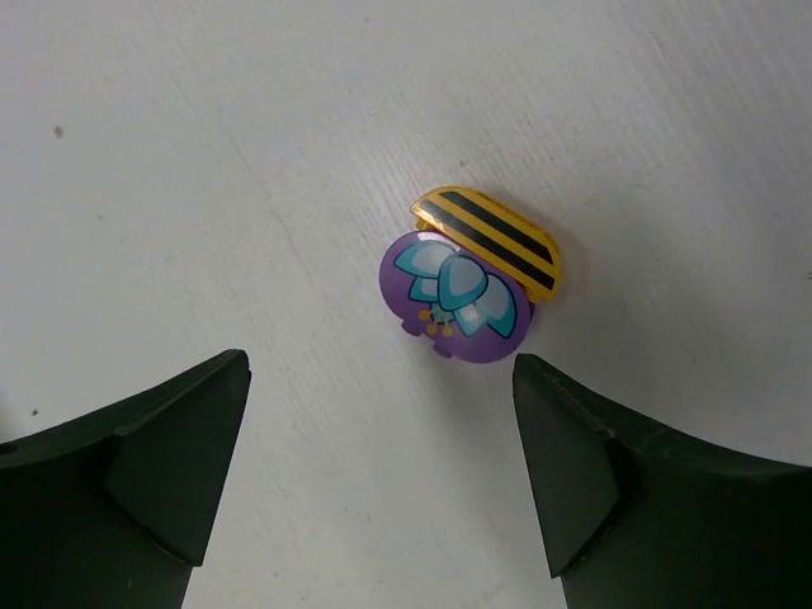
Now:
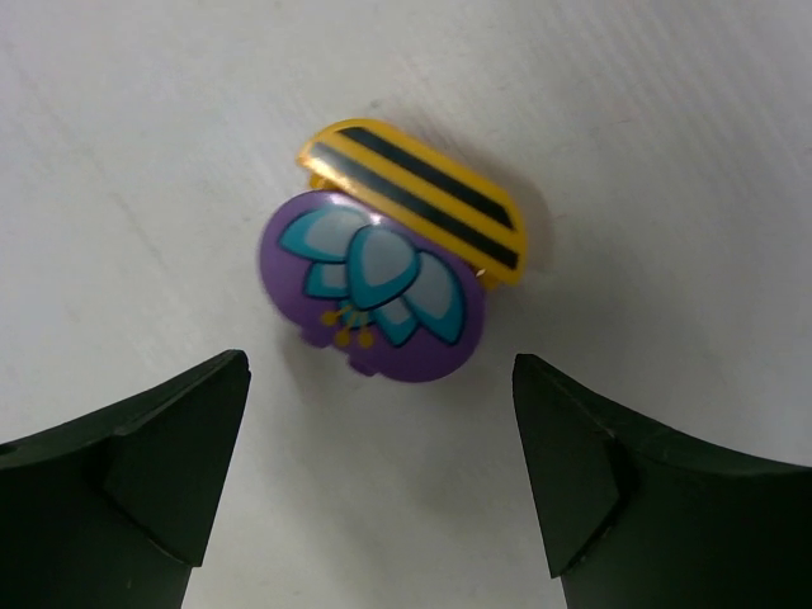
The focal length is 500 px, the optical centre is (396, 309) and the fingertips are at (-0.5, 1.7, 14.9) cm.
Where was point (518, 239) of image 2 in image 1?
[554, 269]
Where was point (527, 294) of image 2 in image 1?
[563, 309]
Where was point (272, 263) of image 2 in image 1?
[388, 276]
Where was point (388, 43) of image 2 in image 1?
[475, 124]
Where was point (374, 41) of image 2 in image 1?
[465, 122]
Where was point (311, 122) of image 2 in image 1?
[416, 172]
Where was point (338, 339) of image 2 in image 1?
[428, 330]
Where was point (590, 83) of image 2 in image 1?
[615, 158]
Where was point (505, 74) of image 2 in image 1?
[555, 148]
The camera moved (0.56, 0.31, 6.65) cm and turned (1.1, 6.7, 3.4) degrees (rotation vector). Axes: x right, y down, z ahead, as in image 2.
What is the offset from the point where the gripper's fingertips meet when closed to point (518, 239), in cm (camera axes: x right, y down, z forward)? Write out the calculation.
Match in image 1: (554, 269)
Lens distortion: small
Corrected for the turn = (554, 269) rotated by (-1.1, -6.7, -3.4) degrees = (489, 272)
Parallax in y = 272 − 239 = 33 px
Pixels from centre = 272 − 309 = -37 px
Depth = (focal length × move down − pixels from centre × move ahead) / parallax = (500 × 0.31 − (-37) × 6.65) / 33 = (155 − (-246.05)) / 33 = 401.05 / 33 = 12.2 cm
Right of the camera = (x − centre x) × depth / focal length = (518 − 396) × 12.2 / 500 = 3.0 cm
Down from the camera = (y − centre y) × depth / focal length = (239 − 309) × 12.2 / 500 = -1.7 cm
Offset = (right, down, depth) − fingertips = (3.0, -1.7, 12.2) − (-0.5, 1.7, 14.9) = (3.5, -3.4, -2.7) cm
Between the fingers? no
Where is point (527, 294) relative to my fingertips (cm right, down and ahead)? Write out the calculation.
Match in image 1: (563, 309)
Lens distortion: small
Corrected for the turn = (563, 309) rotated by (-1.1, -6.7, -3.4) degrees = (500, 311)
Parallax in x = 500 − 527 = -27 px
Pixels from centre = 500 − 396 = 104 px
Depth = (focal length × move right − pixels from centre × move ahead) / parallax = (500 × 0.56 − 104 × 6.65) / (-27) = (280 − 691.6) / (-27) = -411.6 / (-27) = 15.2 cm
Right of the camera = (x − centre x) × depth / focal length = (527 − 396) × 15.2 / 500 = 4.0 cm
Down from the camera = (y − centre y) × depth / focal length = (294 − 309) × 15.2 / 500 = -0.5 cm
Offset = (right, down, depth) − fingertips = (4.0, -0.5, 15.2) − (-0.5, 1.7, 14.9) = (4.5, -2.2, 0.3) cm
Between the fingers? no
